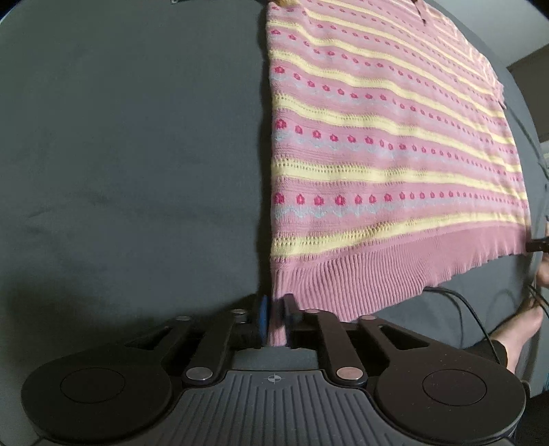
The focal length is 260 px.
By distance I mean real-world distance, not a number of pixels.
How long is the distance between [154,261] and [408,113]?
256mm

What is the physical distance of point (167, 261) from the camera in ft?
0.462

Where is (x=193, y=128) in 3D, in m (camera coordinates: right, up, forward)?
(-0.052, 0.072, 0.154)

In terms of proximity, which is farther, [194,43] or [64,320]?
[194,43]

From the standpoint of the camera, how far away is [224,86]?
0.163 m

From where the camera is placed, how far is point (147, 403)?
0.045 m

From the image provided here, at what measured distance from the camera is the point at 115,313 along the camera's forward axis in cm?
12.6

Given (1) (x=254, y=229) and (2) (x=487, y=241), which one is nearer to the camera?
(1) (x=254, y=229)

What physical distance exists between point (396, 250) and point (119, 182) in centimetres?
20.7

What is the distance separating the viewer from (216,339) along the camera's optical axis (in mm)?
82

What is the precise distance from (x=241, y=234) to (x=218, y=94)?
10.3 centimetres

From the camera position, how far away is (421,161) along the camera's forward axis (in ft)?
0.675

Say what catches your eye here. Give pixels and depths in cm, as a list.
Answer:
- pink knit sweater (377, 143): 18.7 cm

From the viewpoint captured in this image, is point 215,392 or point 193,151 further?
point 193,151

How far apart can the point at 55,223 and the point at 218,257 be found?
11.1cm

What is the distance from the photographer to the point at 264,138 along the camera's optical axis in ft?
0.548

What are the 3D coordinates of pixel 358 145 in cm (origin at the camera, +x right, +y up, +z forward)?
(6.7, 7.1, 18.2)

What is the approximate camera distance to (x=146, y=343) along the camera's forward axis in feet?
0.255
